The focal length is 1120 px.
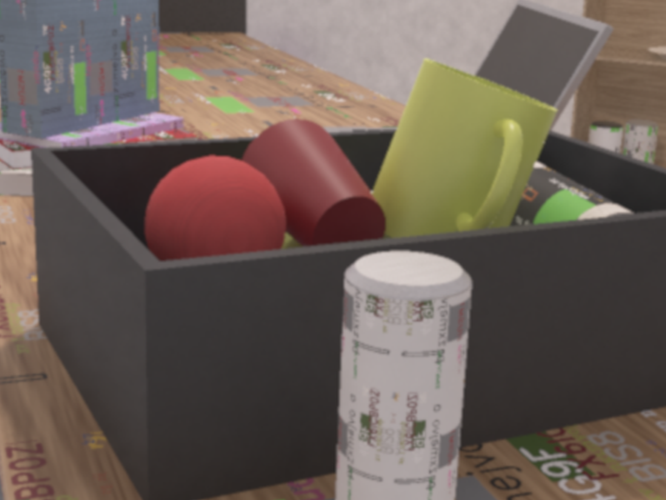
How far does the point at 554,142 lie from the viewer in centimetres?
82.9

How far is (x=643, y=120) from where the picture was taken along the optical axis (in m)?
2.624

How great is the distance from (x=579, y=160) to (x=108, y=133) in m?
0.510

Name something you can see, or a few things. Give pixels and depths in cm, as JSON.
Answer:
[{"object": "mug", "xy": [459, 154], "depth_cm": 63.7}, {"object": "can", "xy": [400, 410], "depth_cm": 45.9}]

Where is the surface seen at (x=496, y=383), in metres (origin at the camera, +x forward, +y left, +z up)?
(0.601, -0.088, -0.072)

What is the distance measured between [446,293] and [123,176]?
0.351 metres

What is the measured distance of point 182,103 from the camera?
156.7 cm

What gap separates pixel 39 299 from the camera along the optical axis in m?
0.745

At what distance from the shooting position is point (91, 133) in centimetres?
111.1

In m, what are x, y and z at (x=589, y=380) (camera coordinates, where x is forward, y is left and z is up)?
(0.630, -0.145, -0.074)

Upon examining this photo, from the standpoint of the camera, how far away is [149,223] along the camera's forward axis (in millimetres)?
622

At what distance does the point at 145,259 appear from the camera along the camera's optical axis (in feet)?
1.678

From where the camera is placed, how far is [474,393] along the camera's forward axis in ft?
1.956

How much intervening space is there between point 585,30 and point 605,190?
1.305ft
